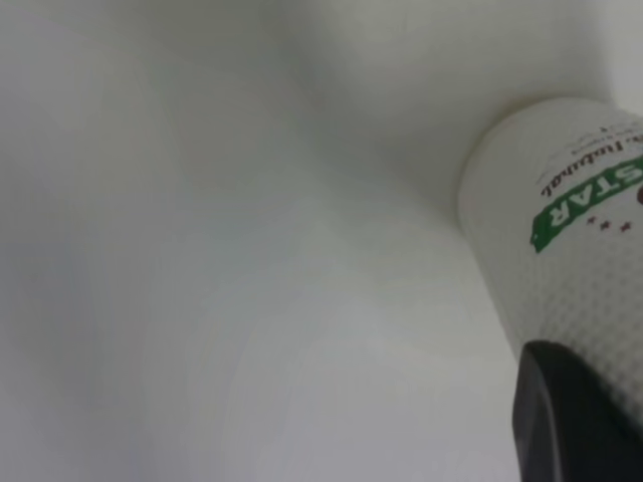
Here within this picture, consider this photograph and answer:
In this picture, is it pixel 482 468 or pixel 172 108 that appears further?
pixel 482 468

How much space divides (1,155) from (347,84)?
0.109 m

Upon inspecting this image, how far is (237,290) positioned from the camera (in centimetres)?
22.1

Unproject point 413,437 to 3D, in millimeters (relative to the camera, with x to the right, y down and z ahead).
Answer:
(36, 80, 260)

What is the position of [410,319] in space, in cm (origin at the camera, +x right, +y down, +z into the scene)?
(3.2, 2.8, 23.7)

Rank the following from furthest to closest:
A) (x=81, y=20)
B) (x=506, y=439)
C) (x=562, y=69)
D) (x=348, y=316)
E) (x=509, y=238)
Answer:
(x=348, y=316), (x=562, y=69), (x=81, y=20), (x=509, y=238), (x=506, y=439)

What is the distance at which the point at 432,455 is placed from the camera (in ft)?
0.873

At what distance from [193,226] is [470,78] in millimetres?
105

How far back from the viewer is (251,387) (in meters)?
0.238

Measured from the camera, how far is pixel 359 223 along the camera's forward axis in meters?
0.218

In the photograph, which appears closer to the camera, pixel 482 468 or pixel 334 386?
pixel 334 386

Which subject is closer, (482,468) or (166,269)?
(166,269)

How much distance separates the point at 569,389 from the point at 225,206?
0.434 ft

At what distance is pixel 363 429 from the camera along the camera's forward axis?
0.255m

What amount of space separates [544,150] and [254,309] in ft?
0.374

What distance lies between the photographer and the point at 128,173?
0.199 meters

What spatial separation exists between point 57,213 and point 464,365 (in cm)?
16.2

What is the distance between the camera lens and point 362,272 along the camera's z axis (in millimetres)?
226

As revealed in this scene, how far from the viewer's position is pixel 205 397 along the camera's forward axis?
0.236 m

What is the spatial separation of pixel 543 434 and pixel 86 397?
0.181 meters

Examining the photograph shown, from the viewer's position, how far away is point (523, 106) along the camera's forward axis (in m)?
0.208

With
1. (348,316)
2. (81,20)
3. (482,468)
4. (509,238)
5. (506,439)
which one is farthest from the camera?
(482,468)

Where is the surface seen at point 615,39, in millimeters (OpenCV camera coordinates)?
(95, -70, 207)
